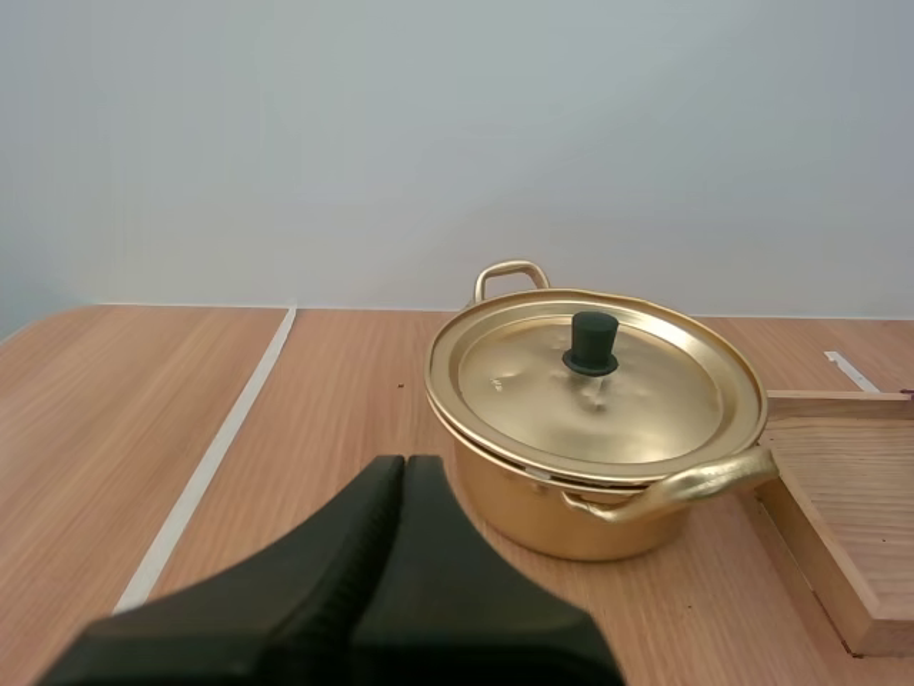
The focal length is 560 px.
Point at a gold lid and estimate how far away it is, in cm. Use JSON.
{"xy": [683, 403], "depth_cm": 26.3}
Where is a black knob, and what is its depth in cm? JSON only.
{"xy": [594, 329], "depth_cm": 26.7}
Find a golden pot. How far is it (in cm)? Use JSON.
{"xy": [601, 413], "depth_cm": 25.3}
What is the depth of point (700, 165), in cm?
42.8
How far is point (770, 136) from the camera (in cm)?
41.6
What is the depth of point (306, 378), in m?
0.402
